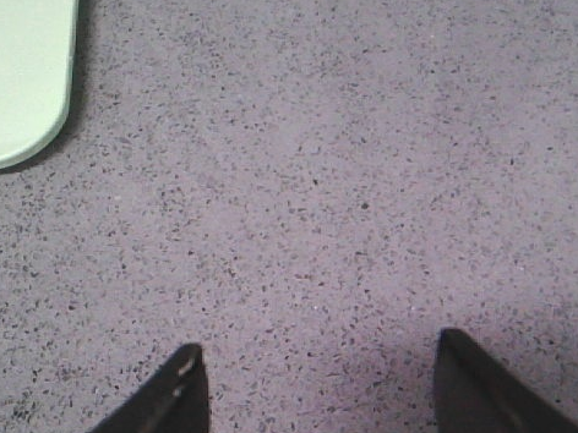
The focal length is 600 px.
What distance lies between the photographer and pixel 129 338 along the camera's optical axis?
260 mm

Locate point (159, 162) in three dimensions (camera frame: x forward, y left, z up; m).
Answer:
(0.300, 0.063, 0.027)

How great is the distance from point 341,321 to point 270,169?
0.274 ft

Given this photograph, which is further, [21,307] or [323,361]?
[21,307]

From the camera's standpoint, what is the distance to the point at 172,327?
26.0 centimetres

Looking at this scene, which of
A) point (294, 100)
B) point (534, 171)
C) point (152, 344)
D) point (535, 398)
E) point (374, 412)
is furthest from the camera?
point (294, 100)

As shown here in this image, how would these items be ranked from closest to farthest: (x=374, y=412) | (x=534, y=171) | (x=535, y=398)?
(x=535, y=398), (x=374, y=412), (x=534, y=171)

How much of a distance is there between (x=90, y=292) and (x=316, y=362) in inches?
4.13

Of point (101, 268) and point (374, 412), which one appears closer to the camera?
point (374, 412)

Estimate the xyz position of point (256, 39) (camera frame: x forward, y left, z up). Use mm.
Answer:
(333, 18, 97)

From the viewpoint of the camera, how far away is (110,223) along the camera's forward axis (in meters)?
0.287

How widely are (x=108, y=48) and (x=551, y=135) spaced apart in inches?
9.36

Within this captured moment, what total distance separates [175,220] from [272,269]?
53mm

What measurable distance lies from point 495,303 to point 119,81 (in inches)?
8.70

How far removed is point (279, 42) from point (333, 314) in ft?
0.518

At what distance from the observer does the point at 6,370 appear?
258mm

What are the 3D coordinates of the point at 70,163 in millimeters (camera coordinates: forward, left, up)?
(305, 108, 26)

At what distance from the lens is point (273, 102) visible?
0.312 m

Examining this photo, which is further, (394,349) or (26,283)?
(26,283)

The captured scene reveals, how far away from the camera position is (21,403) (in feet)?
0.825

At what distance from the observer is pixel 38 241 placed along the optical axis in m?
0.285

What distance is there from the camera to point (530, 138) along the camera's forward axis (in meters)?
0.287

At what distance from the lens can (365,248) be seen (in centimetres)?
26.8
